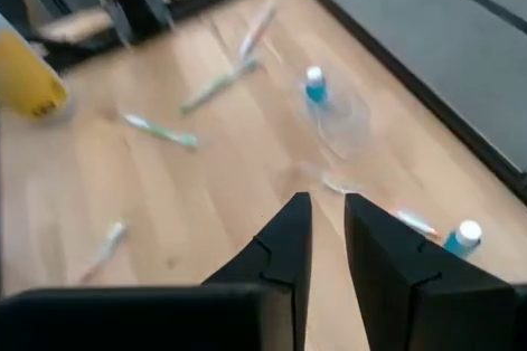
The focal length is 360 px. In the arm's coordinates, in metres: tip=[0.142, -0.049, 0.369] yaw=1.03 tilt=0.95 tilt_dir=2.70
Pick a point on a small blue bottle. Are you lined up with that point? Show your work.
Small blue bottle: pixel (461, 244)
Going straight down, the gripper lands at: (349, 342)
Gap right in the image ≈ 0.135 m
Gap up in the image ≈ 0.092 m
Image right, in the arm's axes = (cos(yaw), sin(yaw)) = (cos(1.03), sin(1.03)) = (0.515, 0.857)
Image up, in the arm's axes = (-sin(yaw), cos(yaw)) = (-0.857, 0.515)
Move = gap right × image right + gap up × image up = 0.135 × (0.515, 0.857) + 0.092 × (-0.857, 0.515) = (-0.009, 0.163) m
Target = tip + move = (0.142, -0.049) + (-0.009, 0.163) = (0.133, 0.114) m
Distance to move = √((-0.009)² + 0.163²) = 0.163 m
Lined up (within 0.02 m)? 0.163 ≥ 0.02, so no
